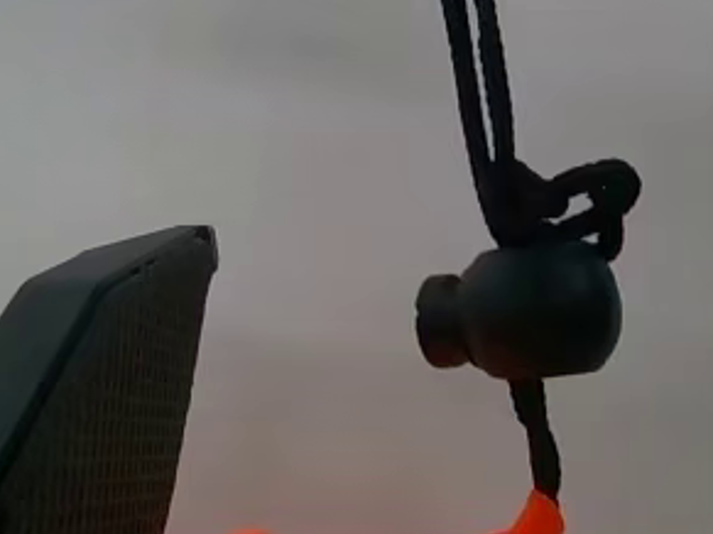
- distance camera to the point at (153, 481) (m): 0.087
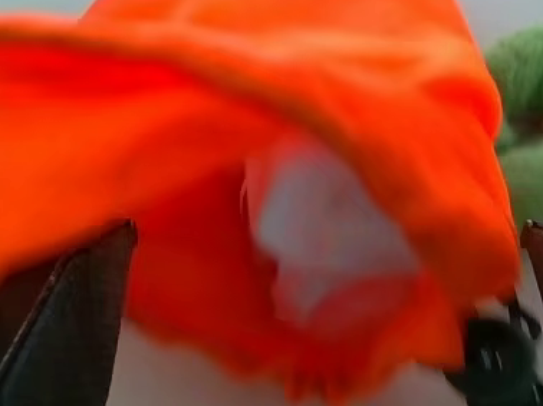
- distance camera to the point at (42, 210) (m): 0.077
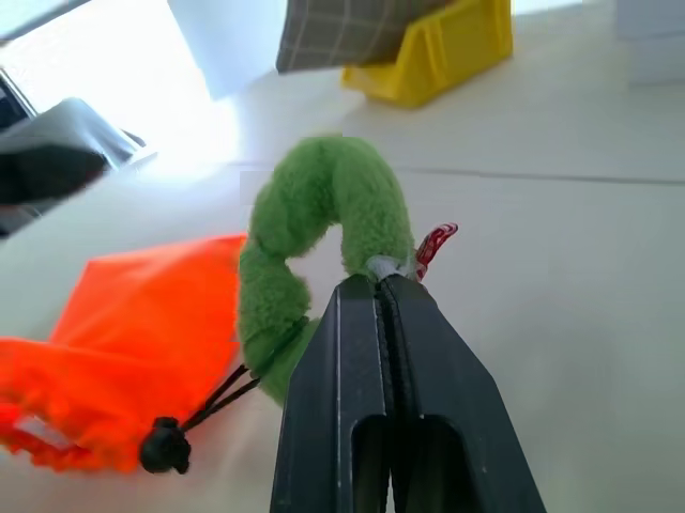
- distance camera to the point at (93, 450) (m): 0.192
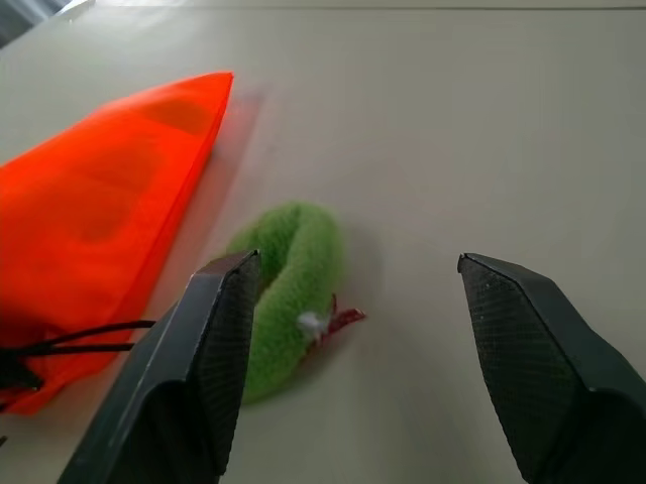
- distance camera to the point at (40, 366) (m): 0.142
